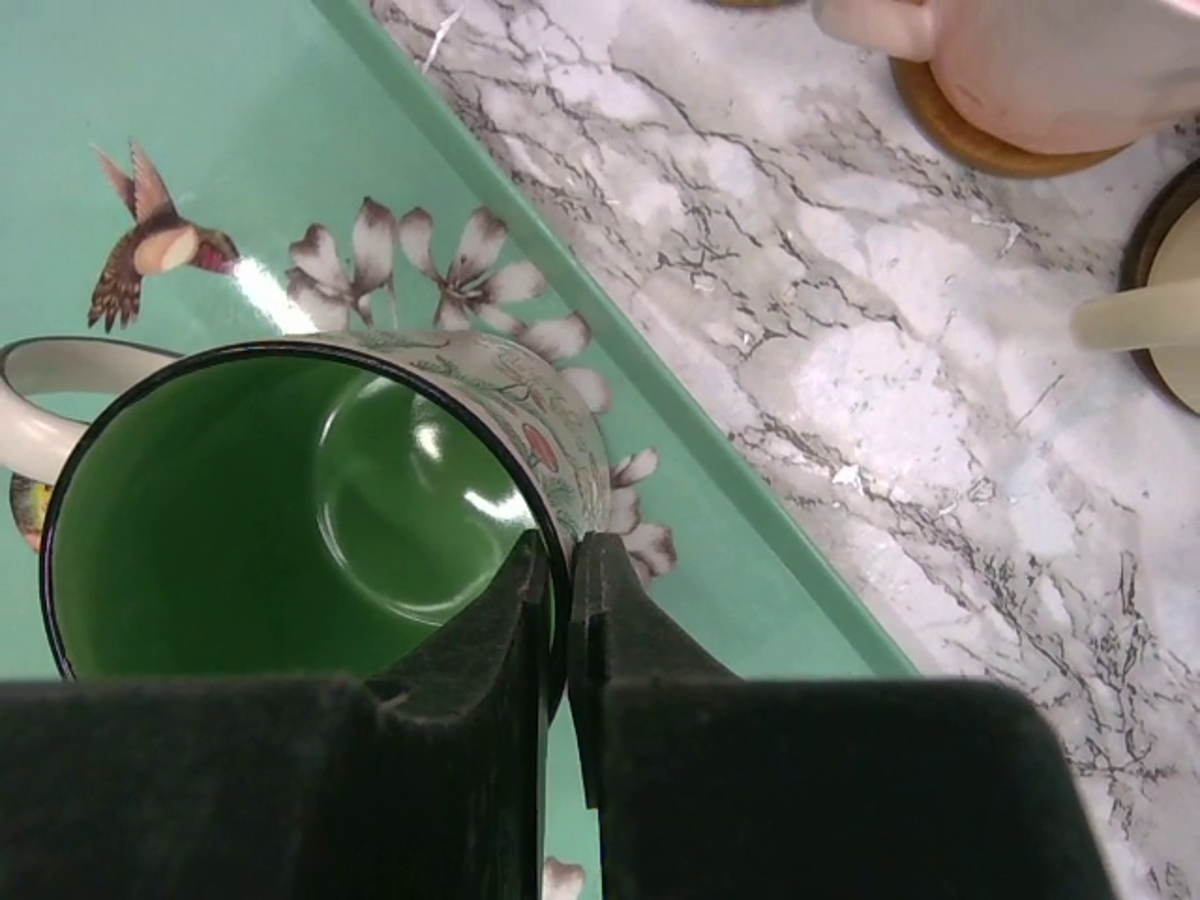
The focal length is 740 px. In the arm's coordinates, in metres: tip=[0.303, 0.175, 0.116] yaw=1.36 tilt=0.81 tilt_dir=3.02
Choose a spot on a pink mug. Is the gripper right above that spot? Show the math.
Pink mug: at (1056, 75)
Spot straight below the gripper: (597, 499)
Error right in the picture ≈ 0.110 m
Error up in the picture ≈ 0.103 m
Picture right, in the arm's axes = (cos(yaw), sin(yaw)) = (cos(1.36), sin(1.36)) = (0.209, 0.978)
Picture up, in the arm's axes = (-sin(yaw), cos(yaw)) = (-0.978, 0.209)
Move = error right · picture right + error up · picture up = 0.110 · (0.209, 0.978) + 0.103 · (-0.978, 0.209) = (-0.078, 0.129) m
New position = tip + move = (0.303, 0.175) + (-0.078, 0.129) = (0.225, 0.304) m
Length of the move = √((-0.078)² + 0.129²) = 0.151 m
Lined up (within 0.02 m)? 0.151 ≥ 0.02, so no
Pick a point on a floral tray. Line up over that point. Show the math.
Floral tray: at (269, 130)
Spot straight below the gripper: (597, 499)
Error right in the picture ≈ -0.110 m
Error up in the picture ≈ 0.118 m
Picture right, in the arm's axes = (cos(yaw), sin(yaw)) = (cos(1.36), sin(1.36)) = (0.209, 0.978)
Picture up, in the arm's axes = (-sin(yaw), cos(yaw)) = (-0.978, 0.209)
Move = error right · picture right + error up · picture up = -0.110 · (0.209, 0.978) + 0.118 · (-0.978, 0.209) = (-0.138, -0.083) m
New position = tip + move = (0.303, 0.175) + (-0.138, -0.083) = (0.165, 0.092) m
Length of the move = √((-0.138)² + (-0.083)²) = 0.161 m
Lined up to begin with (within 0.02 m)? 0.161 ≥ 0.02, so no
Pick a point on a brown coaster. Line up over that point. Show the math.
Brown coaster: at (940, 120)
Spot straight below the gripper: (597, 499)
Error right in the picture ≈ 0.102 m
Error up in the picture ≈ 0.112 m
Picture right, in the arm's axes = (cos(yaw), sin(yaw)) = (cos(1.36), sin(1.36)) = (0.209, 0.978)
Picture up, in the arm's axes = (-sin(yaw), cos(yaw)) = (-0.978, 0.209)
Move = error right · picture right + error up · picture up = 0.102 · (0.209, 0.978) + 0.112 · (-0.978, 0.209) = (-0.088, 0.123) m
New position = tip + move = (0.303, 0.175) + (-0.088, 0.123) = (0.215, 0.298) m
Length of the move = √((-0.088)² + 0.123²) = 0.151 m
Lined up to begin with (within 0.02 m)? 0.151 ≥ 0.02, so no
